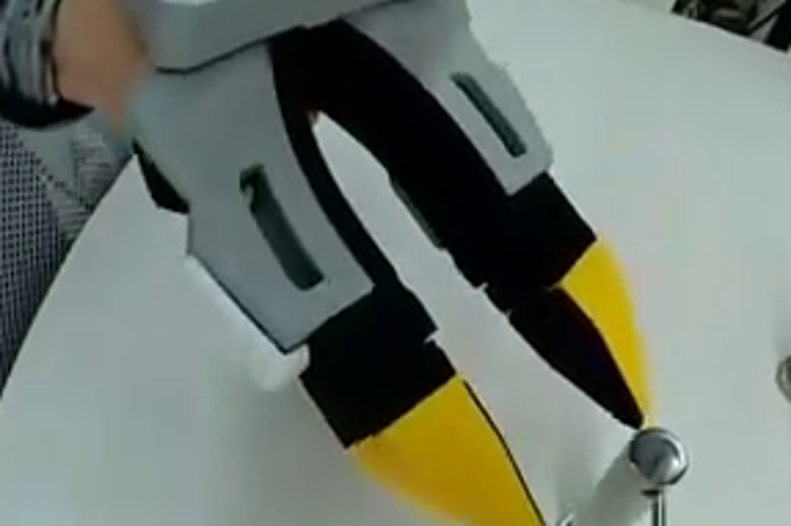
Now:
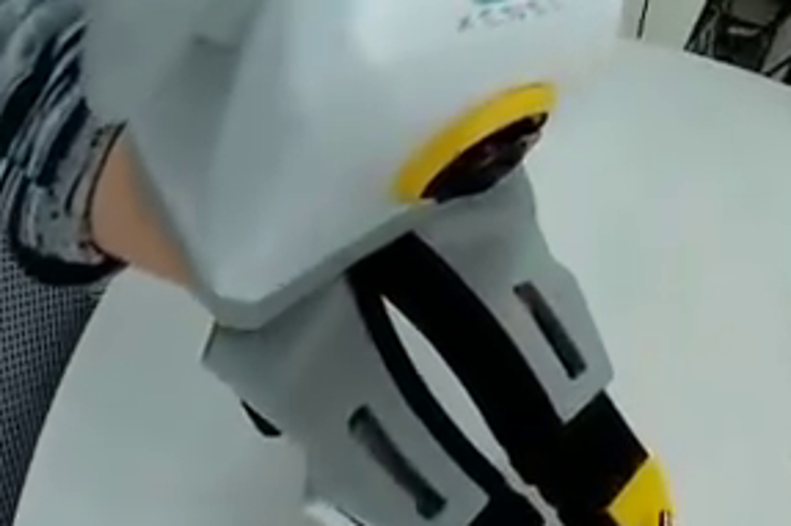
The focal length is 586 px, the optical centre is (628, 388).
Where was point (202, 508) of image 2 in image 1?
[172, 419]
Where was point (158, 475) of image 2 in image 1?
[130, 389]
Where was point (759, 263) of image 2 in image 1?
[735, 198]
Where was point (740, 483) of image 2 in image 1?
[717, 399]
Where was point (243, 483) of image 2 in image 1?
[215, 393]
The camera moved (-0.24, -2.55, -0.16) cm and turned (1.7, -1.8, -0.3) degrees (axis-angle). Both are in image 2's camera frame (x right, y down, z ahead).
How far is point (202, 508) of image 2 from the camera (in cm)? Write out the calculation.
Same point in image 1: (172, 419)
Lens distortion: too large to triangulate
Estimated depth ≈ 15.0 cm
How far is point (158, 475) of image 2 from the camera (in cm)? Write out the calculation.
Same point in image 1: (130, 389)
Lens distortion: too large to triangulate
Estimated depth ≈ 14.9 cm
